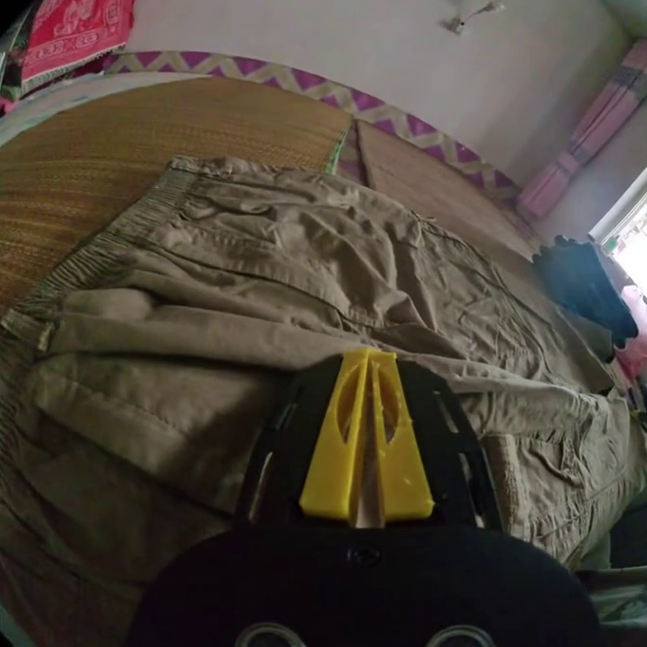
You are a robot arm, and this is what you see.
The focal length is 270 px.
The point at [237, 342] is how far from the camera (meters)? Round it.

roughly 0.15 meters

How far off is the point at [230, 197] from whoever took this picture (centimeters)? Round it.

roughly 28 centimeters

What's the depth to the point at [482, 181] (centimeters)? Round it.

roughly 159 centimeters

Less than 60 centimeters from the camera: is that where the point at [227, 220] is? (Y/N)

Y

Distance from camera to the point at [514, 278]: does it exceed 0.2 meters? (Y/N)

Y

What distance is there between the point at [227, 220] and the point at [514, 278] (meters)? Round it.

roughly 0.59 meters

